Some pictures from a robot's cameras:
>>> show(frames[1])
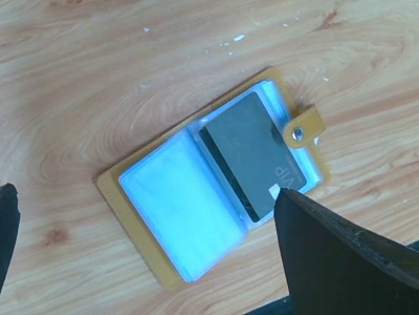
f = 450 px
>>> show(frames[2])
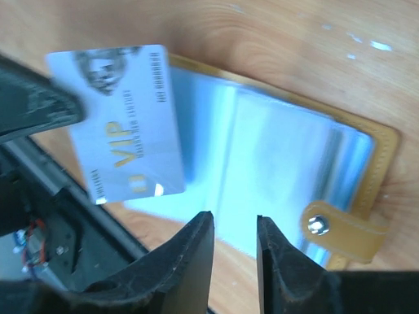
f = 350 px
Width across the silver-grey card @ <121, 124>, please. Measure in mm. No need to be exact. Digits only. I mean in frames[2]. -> 53
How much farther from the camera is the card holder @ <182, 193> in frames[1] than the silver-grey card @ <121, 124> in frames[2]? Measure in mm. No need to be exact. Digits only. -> 147
